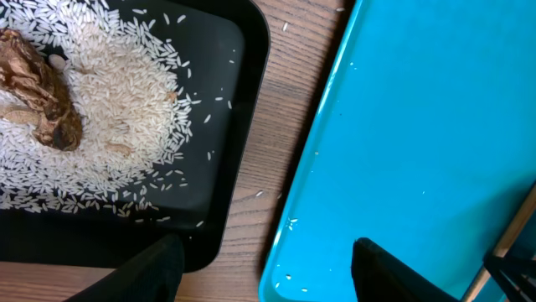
Q1. how far till the fingertips are even with the teal tray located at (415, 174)
(Unit: cm) Roughly is fine.
A1. ~15 centimetres

Q2. how far till the fingertips are even with the brown food scrap located at (30, 80)
(Unit: cm) Roughly is fine.
A2. ~8 centimetres

Q3. How big is the sideways gap from the hand to the brown food scrap located at (30, 80), and which way? (Unit: cm) Roughly is fine.
A3. left 13 centimetres

Q4. In the picture from the camera on the wrist, what's the up/down difference between the brown food scrap located at (30, 80) and the gripper's direction line? (Unit: cm) Roughly is fine.
A4. up 4 centimetres

